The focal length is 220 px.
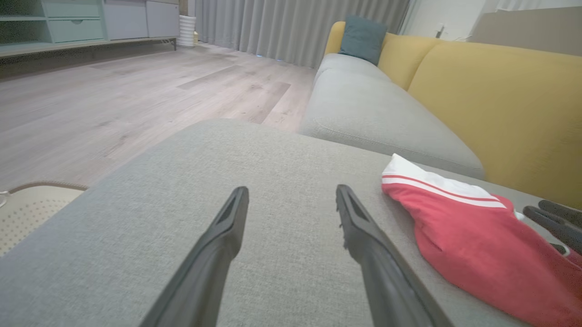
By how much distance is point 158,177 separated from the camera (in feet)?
0.939

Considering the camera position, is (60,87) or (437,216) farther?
(60,87)

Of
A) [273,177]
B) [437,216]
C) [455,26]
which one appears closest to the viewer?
[437,216]

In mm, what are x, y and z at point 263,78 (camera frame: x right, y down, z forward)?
(-291, -1002, 2315)

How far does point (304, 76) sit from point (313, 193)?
2904 millimetres

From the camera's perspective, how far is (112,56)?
1.941m

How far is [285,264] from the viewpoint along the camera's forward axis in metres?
0.211

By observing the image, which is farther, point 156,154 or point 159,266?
point 156,154

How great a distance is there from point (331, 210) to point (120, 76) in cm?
198.6

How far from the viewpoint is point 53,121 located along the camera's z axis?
96.7 cm

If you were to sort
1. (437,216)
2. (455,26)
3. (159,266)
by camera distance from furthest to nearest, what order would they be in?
(455,26)
(437,216)
(159,266)

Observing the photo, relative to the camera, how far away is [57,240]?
201 mm

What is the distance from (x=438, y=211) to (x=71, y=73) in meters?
2.201

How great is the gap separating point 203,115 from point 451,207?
1342mm

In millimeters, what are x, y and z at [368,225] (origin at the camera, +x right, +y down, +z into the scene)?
(27, 18, 79)

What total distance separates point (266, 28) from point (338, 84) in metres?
2.931

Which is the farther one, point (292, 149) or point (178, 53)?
point (178, 53)

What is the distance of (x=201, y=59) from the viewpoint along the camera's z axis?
250.9cm

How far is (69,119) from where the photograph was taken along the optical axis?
3.309ft

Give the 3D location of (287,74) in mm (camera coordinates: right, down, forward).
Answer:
(-45, -1221, 2719)

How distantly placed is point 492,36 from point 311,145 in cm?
161.7

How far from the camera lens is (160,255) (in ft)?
0.656

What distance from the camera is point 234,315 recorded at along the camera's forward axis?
173 mm
